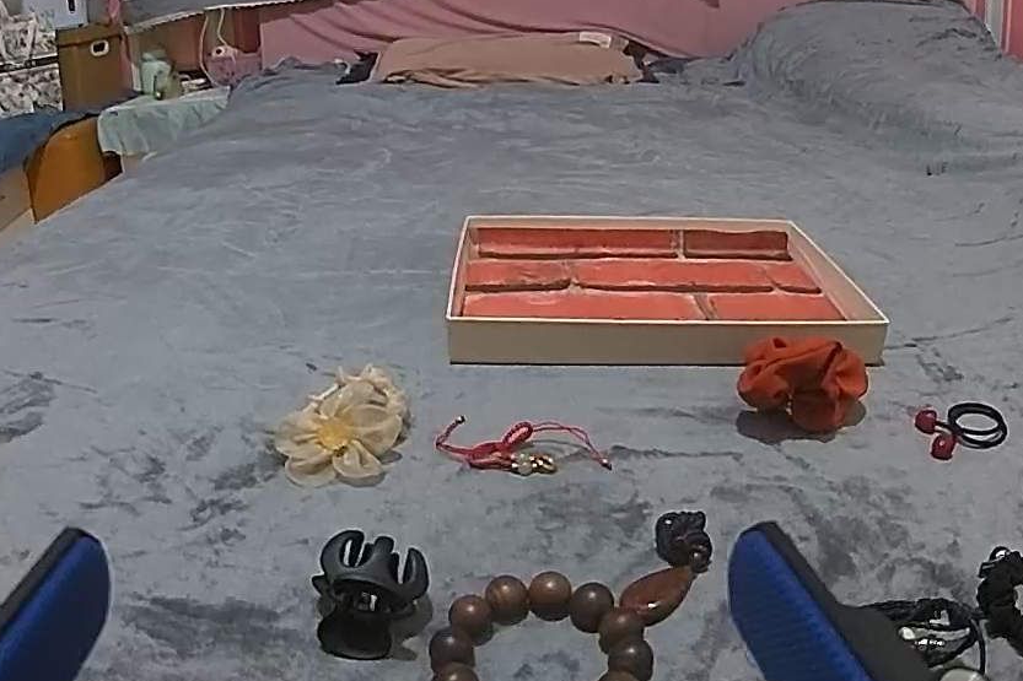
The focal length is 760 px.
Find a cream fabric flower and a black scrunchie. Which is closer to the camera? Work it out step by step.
Cream fabric flower: pixel (348, 423), depth: about 43.1 cm
Black scrunchie: pixel (1002, 573), depth: about 27.7 cm
Comparison: 27.7 < 43.1
Answer: black scrunchie
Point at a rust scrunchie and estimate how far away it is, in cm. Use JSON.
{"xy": [812, 379], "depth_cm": 40.0}
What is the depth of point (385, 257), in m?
0.737
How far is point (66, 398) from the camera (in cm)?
50.4
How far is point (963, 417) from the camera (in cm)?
41.7
